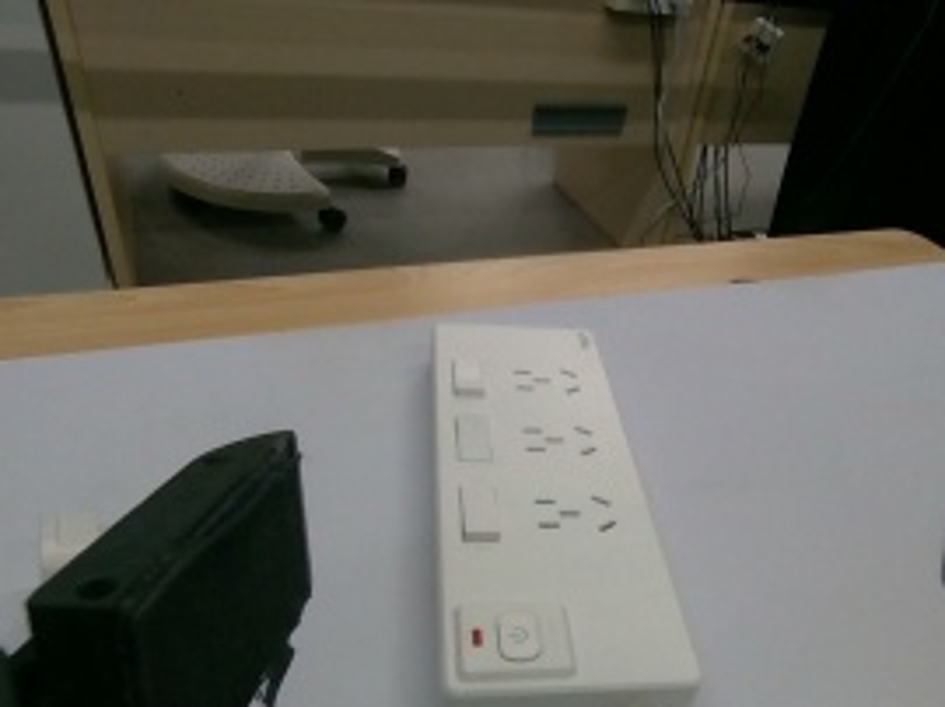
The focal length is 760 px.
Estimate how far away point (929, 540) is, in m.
0.36
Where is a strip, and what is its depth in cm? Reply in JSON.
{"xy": [533, 509], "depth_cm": 30.2}
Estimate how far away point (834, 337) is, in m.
0.50
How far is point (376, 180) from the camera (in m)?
2.13
